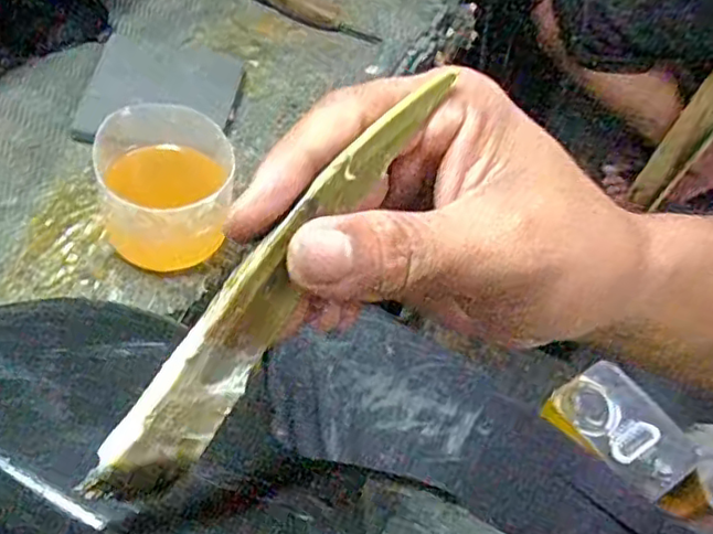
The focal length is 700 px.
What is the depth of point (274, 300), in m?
0.174
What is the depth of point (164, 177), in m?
0.448
